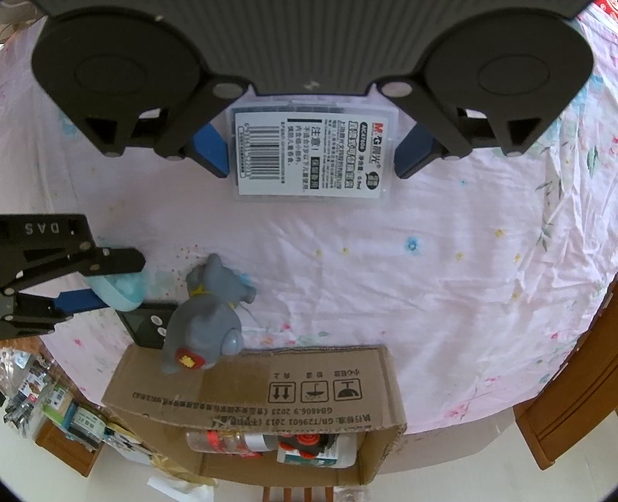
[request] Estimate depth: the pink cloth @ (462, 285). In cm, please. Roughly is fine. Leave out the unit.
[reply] 19
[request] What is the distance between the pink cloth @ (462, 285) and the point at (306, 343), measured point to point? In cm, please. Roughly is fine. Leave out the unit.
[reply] 13
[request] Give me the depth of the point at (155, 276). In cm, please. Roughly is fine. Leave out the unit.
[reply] 20
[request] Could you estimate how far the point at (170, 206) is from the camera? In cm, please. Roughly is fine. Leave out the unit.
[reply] 17
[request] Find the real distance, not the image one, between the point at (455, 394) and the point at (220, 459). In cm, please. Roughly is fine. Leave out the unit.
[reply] 34
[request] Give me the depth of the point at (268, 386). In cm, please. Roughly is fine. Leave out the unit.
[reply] 20
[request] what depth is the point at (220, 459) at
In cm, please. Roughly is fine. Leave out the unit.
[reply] 32
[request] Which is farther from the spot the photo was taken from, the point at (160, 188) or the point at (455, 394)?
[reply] point at (455, 394)
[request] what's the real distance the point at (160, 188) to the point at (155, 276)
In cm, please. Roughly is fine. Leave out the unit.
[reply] 7
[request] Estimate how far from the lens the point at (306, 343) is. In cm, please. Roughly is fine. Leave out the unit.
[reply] 23
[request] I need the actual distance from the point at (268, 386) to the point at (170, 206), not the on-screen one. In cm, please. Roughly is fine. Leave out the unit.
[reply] 15
